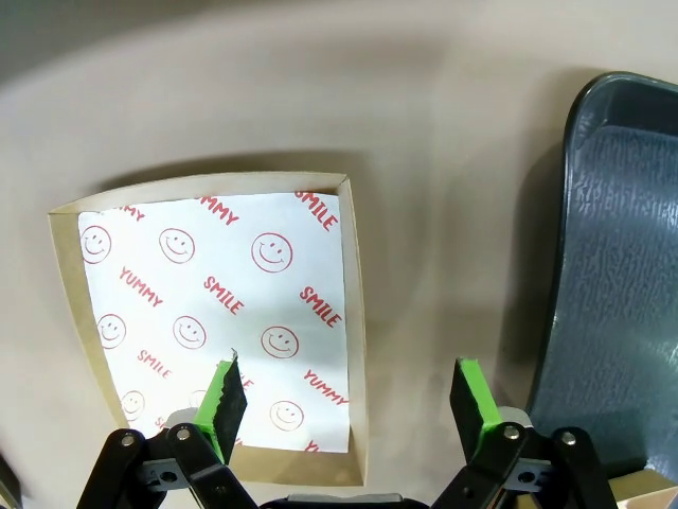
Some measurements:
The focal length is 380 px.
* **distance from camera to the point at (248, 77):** 0.137 metres
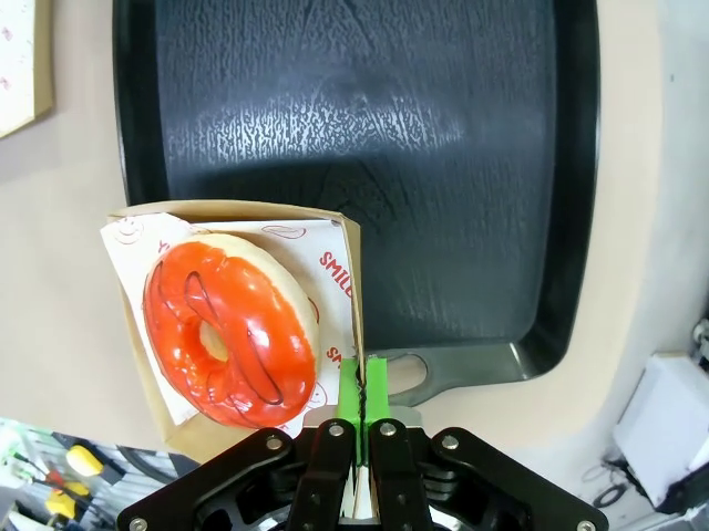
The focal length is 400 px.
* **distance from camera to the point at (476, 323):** 0.278 metres
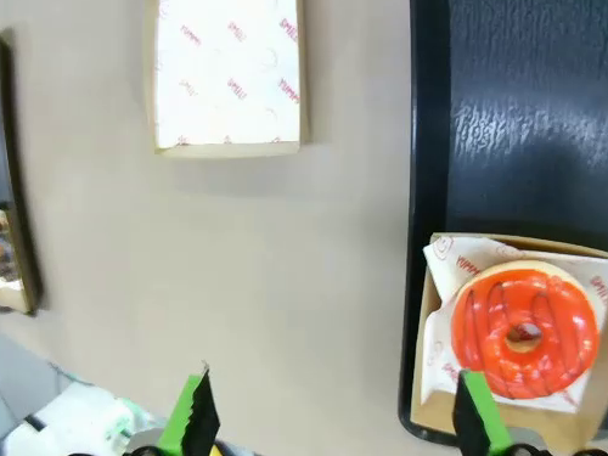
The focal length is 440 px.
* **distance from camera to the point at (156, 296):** 0.425 metres
